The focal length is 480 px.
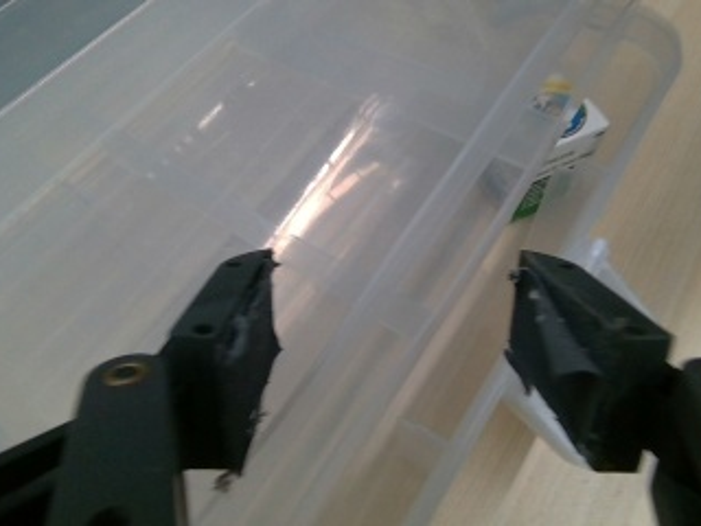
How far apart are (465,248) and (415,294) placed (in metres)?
0.044

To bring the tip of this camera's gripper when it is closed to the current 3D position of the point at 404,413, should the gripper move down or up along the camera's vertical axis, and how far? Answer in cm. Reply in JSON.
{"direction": "down", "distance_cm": 6.9}

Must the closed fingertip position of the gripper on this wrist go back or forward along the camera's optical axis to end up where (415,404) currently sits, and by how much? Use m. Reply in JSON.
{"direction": "forward", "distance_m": 0.131}

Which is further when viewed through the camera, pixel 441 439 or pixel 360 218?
pixel 360 218

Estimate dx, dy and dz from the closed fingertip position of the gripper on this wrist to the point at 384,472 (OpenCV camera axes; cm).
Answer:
(0.6, 9.4, 11.7)

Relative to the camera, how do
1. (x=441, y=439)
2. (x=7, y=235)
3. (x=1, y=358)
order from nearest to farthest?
(x=441, y=439)
(x=1, y=358)
(x=7, y=235)

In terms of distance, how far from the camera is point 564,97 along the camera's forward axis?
9.73 inches

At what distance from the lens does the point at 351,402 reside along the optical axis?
0.248 metres

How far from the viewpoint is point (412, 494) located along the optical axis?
0.225m

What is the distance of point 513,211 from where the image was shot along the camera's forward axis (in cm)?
28.2

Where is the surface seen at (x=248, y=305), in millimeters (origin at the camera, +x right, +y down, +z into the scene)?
(-20, 8, 93)

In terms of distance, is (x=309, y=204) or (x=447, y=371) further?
(x=309, y=204)

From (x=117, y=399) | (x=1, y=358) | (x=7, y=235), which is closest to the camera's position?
(x=117, y=399)

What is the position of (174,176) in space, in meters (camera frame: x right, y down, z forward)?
(-0.125, -0.061, 0.338)

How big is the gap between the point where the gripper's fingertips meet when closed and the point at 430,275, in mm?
172

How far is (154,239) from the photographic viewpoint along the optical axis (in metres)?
0.312

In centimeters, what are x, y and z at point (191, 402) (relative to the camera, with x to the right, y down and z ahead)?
(-2.7, 2.3, 8.0)

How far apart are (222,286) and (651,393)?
7.7 cm

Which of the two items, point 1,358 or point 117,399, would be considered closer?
point 117,399

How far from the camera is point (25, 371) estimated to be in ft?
0.896

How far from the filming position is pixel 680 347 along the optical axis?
0.246 metres

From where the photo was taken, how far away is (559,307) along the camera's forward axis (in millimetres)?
87

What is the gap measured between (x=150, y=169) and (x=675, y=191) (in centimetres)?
35.2

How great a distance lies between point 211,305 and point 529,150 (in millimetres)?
204

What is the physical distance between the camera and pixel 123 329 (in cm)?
28.2

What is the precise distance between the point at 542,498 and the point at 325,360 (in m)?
0.124

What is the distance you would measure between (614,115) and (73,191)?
1.269ft
